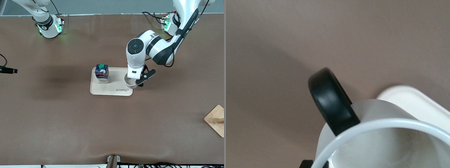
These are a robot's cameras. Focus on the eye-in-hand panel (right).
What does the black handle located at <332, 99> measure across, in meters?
0.017 m
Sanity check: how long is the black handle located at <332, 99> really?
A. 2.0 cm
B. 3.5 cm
B.
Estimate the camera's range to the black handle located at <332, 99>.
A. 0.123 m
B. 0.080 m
A.
